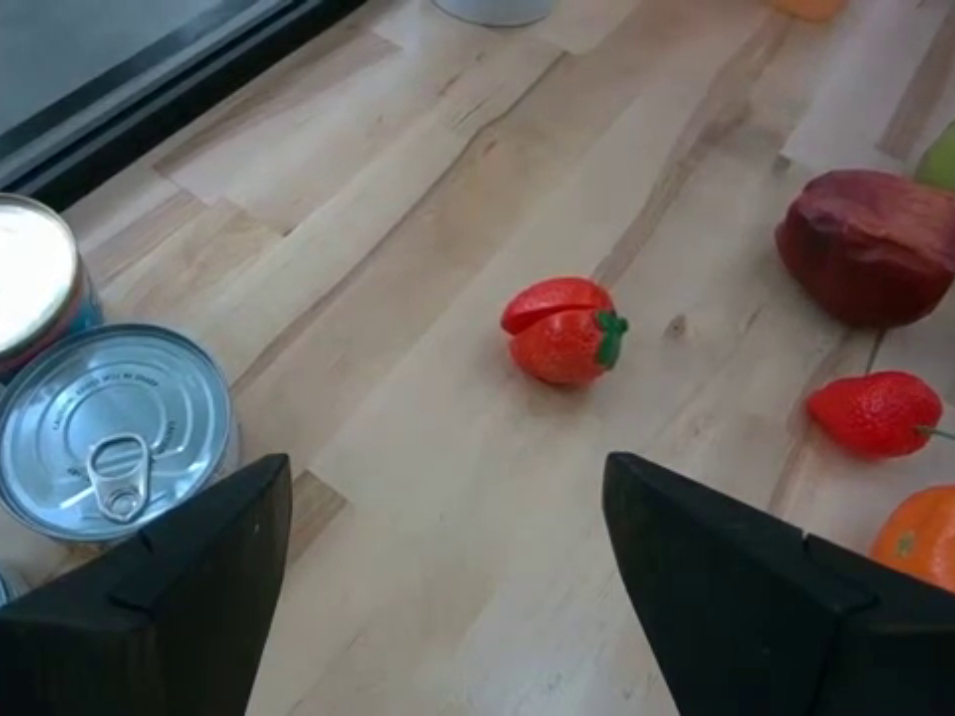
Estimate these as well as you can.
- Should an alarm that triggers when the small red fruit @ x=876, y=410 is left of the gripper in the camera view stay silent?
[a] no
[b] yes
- b
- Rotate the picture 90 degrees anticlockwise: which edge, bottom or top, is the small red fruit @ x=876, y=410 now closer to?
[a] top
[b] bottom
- a
